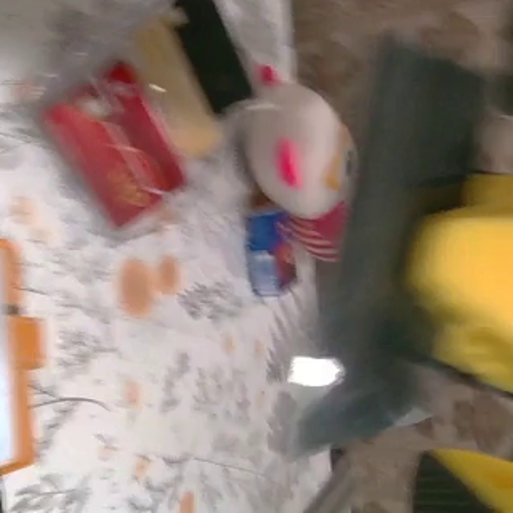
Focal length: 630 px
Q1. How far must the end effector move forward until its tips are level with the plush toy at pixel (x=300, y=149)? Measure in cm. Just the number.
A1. 41.8

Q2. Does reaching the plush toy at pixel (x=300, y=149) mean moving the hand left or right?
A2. right

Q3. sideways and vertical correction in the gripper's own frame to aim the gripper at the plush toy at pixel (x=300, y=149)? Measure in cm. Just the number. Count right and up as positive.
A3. [8.3, -7.4]

